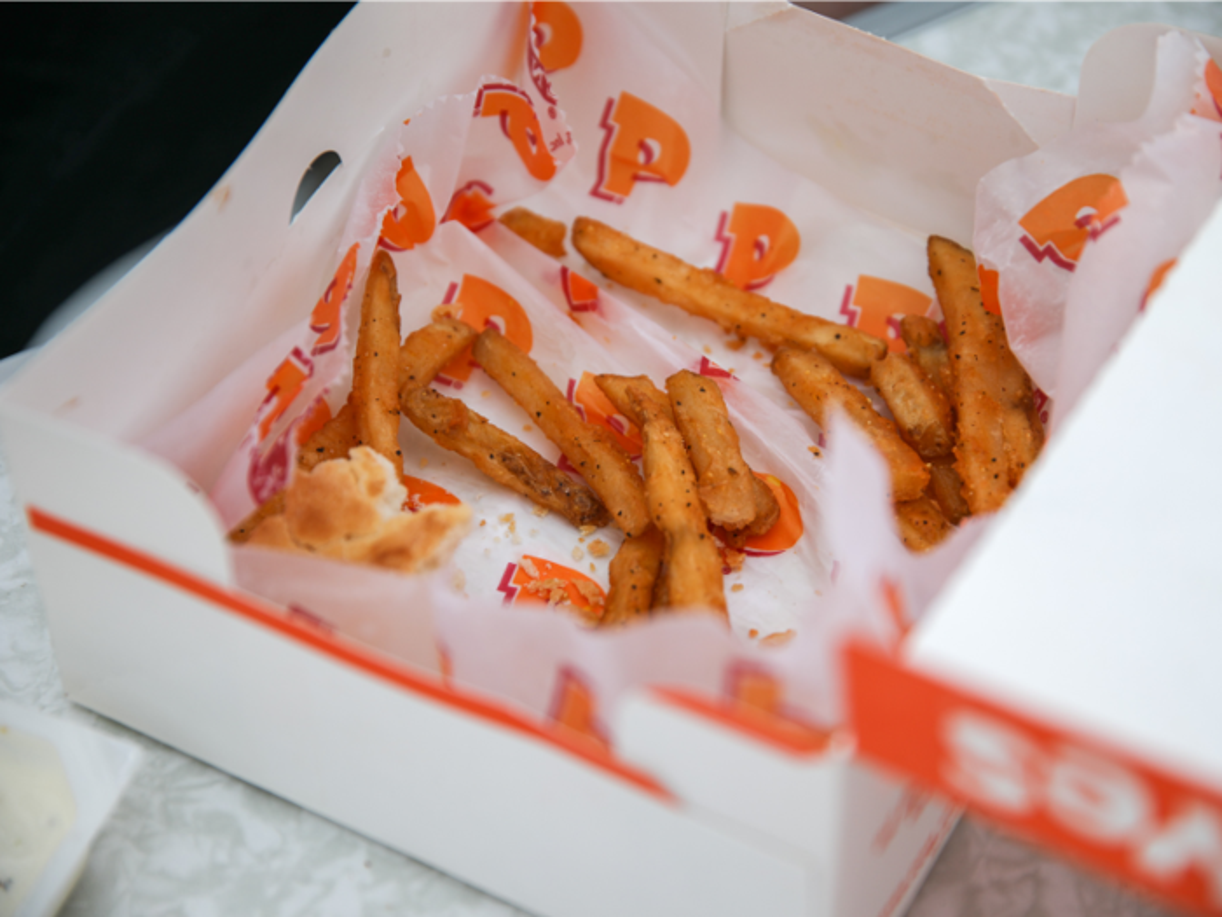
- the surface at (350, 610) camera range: 13.0 in
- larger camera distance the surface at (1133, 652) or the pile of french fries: the pile of french fries
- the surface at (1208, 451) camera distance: 11.5 in
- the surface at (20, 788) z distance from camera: 13.5 in
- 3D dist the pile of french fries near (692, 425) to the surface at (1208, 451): 5.4 in
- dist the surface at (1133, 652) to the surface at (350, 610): 5.8 in
